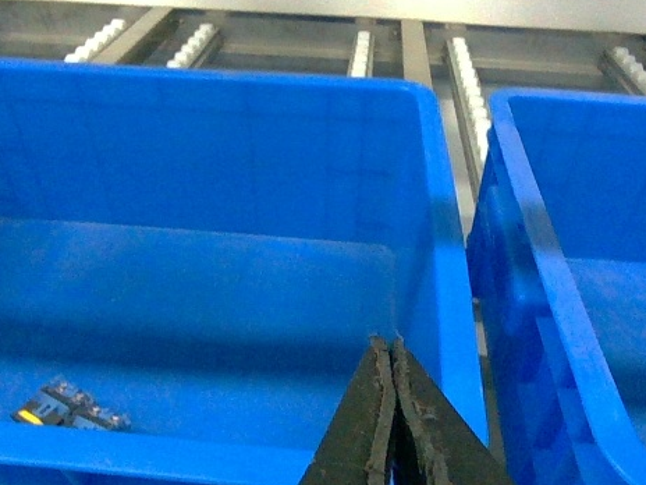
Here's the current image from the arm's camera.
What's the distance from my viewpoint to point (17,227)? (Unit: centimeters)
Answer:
Approximately 53.0 cm
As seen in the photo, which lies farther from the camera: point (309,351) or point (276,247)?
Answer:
Point (276,247)
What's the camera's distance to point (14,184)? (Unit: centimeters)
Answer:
Approximately 51.3 cm
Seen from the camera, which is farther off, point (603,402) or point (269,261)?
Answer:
Point (269,261)
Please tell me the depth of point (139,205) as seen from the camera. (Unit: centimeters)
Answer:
Approximately 51.5 cm
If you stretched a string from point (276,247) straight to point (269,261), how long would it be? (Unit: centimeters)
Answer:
Approximately 1.8 cm
